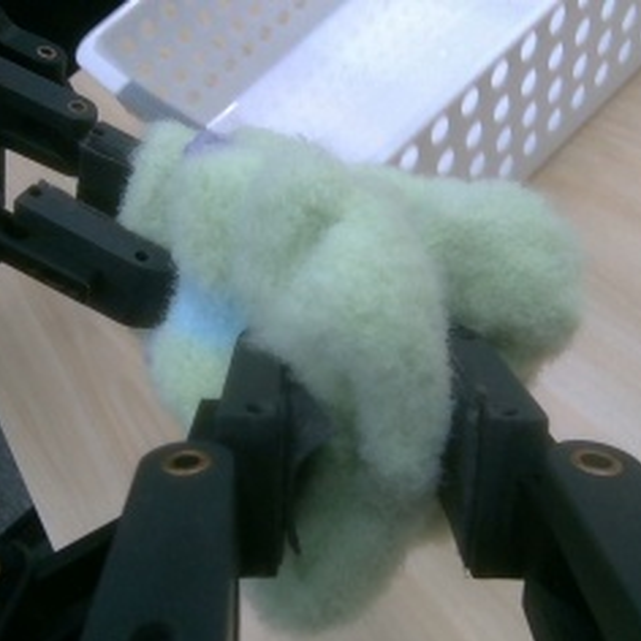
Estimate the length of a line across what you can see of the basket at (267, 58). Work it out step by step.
True size ≈ 22.1 cm
Edges: (110, 89), (615, 89)
Size in pixels = 615 − 110 = 505 px
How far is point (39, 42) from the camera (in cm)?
16.4
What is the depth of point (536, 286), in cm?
8.1
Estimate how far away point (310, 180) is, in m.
0.08
